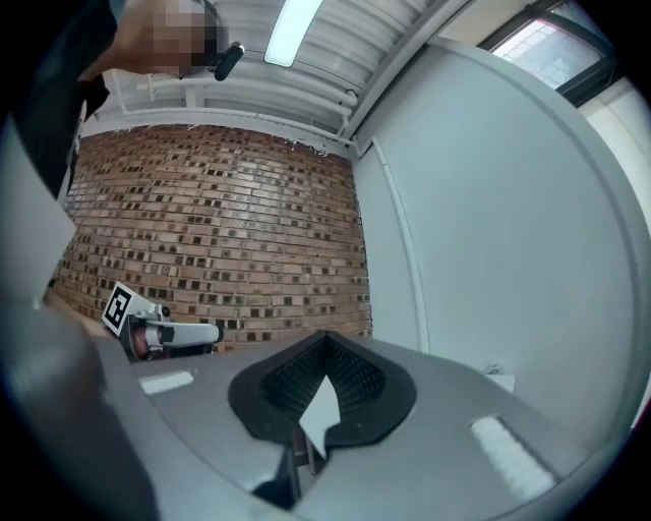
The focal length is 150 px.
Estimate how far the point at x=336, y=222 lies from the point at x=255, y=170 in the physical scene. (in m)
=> 0.682 meters
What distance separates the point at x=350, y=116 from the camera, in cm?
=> 117.9 centimeters
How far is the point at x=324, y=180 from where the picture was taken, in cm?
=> 117.6 centimeters
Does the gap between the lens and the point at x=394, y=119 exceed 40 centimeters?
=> yes
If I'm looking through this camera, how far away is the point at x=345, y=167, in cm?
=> 134.5 centimeters
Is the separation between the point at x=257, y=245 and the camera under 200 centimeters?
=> yes
